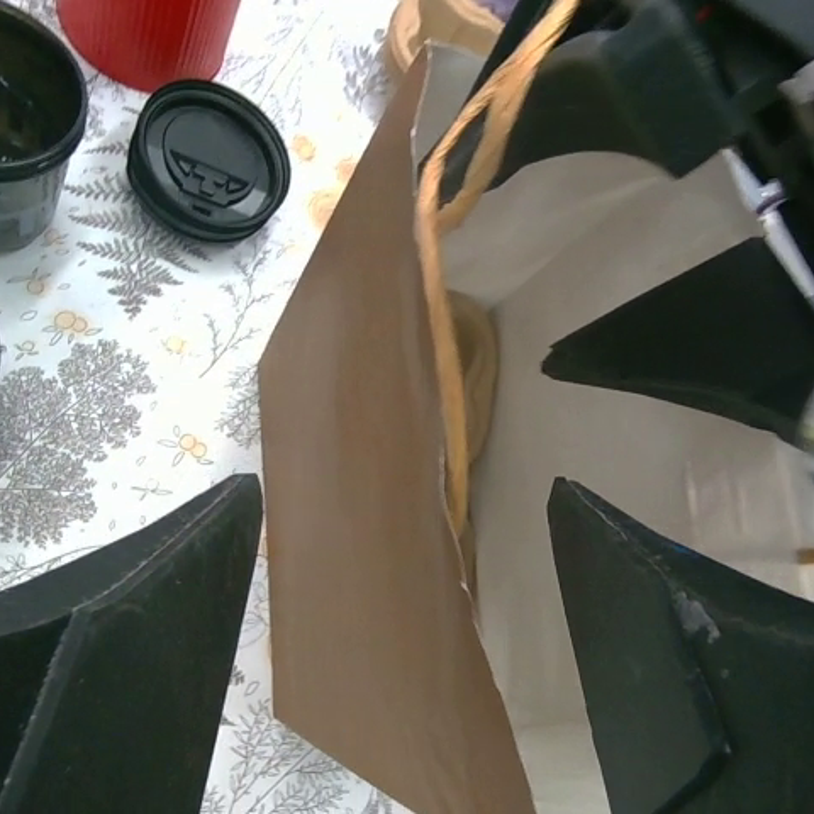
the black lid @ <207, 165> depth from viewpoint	401 millimeters
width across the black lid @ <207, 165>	91 millimeters
